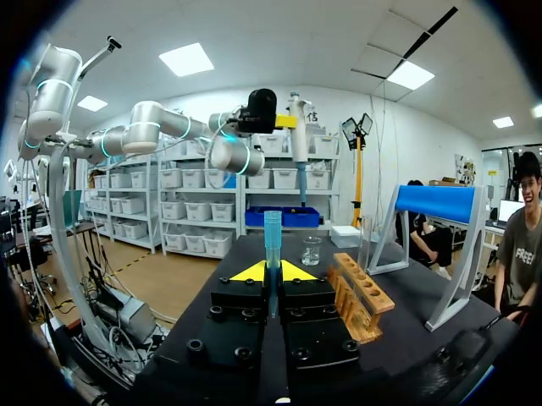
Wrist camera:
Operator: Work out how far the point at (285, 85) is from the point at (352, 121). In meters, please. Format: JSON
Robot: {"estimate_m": 1.26}
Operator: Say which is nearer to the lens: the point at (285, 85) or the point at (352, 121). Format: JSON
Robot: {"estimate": "point at (352, 121)"}
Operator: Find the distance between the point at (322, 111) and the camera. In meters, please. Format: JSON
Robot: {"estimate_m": 2.44}
